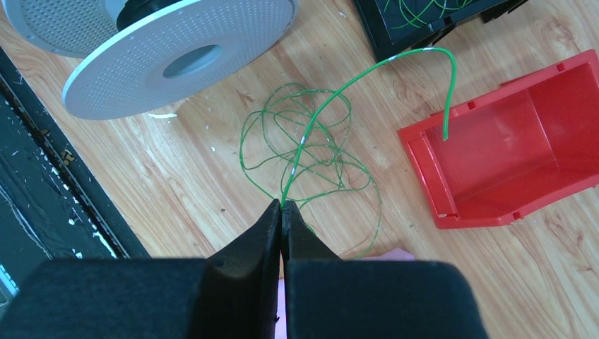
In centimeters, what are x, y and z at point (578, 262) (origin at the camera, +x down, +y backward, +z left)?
(11.5, -36.6, -34.2)

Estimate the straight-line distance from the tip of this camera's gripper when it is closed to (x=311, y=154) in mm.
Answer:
216

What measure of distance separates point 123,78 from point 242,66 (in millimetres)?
147

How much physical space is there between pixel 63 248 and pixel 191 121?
21.8cm

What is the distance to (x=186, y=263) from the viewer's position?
34 mm

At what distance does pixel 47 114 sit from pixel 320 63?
1.103ft

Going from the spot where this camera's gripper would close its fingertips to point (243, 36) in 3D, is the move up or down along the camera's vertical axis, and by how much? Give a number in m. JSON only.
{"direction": "up", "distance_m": 0.127}

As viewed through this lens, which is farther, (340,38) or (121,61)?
(340,38)

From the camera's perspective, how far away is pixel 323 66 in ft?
1.170

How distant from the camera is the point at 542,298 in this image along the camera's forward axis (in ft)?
1.209

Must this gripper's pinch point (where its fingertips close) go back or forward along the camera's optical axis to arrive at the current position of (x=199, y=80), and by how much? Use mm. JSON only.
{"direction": "forward", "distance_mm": 141}

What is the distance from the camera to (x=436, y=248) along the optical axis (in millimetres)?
365

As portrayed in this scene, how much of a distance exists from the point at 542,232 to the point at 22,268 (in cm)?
62.8

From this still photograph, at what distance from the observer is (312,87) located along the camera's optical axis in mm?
358

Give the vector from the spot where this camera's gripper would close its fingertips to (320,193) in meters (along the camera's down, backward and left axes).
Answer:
(0.012, -0.213, -0.034)

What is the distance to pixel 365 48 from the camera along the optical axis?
0.356 metres

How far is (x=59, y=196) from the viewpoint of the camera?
0.364 metres

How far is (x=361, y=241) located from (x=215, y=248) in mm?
176

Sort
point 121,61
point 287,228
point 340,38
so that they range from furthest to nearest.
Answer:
point 340,38 → point 121,61 → point 287,228

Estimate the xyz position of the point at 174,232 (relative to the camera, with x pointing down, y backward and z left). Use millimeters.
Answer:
(78, -364, 147)

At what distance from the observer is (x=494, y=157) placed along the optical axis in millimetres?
359

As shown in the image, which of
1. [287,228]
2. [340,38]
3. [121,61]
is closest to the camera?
[287,228]

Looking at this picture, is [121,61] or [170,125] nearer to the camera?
[121,61]

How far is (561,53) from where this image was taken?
1.169 feet

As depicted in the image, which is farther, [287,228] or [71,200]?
[71,200]

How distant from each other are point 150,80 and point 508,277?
1.450 feet

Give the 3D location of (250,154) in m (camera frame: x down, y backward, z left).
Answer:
(-0.016, -0.361, 0.055)
